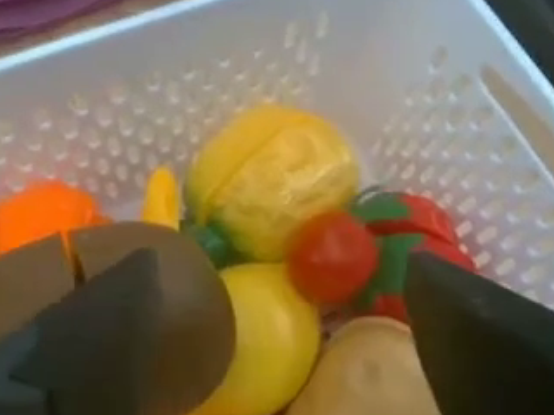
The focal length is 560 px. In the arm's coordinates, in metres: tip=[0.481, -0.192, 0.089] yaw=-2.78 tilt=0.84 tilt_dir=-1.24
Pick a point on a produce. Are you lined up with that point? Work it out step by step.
Produce: at (270, 173)
Where the gripper would land if lowered vertically: (254, 355)
Error right in the image ≈ 0.005 m
Error up in the image ≈ 0.052 m
Image right, in the arm's axes = (cos(yaw), sin(yaw)) = (cos(-2.78), sin(-2.78)) = (-0.935, -0.354)
Image up, in the arm's axes = (-sin(yaw), cos(yaw)) = (0.354, -0.935)
Move = error right * image right + error up * image up = 0.005 * (-0.935, -0.354) + 0.052 * (0.354, -0.935) = (0.014, -0.050) m
Goal = tip + move = (0.481, -0.192) + (0.014, -0.050) = (0.495, -0.242) m
Length of the move = sqrt(0.014^2 + (-0.050)^2) = 0.052 m
Lined up (within 0.02 m)? 0.052 >= 0.02, so no
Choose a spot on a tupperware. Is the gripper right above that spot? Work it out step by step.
Tupperware: at (106, 44)
Where the gripper would land if lowered vertically: (254, 355)
Error right in the image ≈ -0.041 m
Error up in the image ≈ 0.067 m
Image right, in the arm's axes = (cos(yaw), sin(yaw)) = (cos(-2.78), sin(-2.78)) = (-0.935, -0.354)
Image up, in the arm's axes = (-sin(yaw), cos(yaw)) = (0.354, -0.935)
Move = error right * image right + error up * image up = -0.041 * (-0.935, -0.354) + 0.067 * (0.354, -0.935) = (0.062, -0.048) m
Goal = tip + move = (0.481, -0.192) + (0.062, -0.048) = (0.543, -0.240) m
Length of the move = sqrt(0.062^2 + (-0.048)^2) = 0.078 m
Lined up (within 0.02 m)? 0.078 >= 0.02, so no
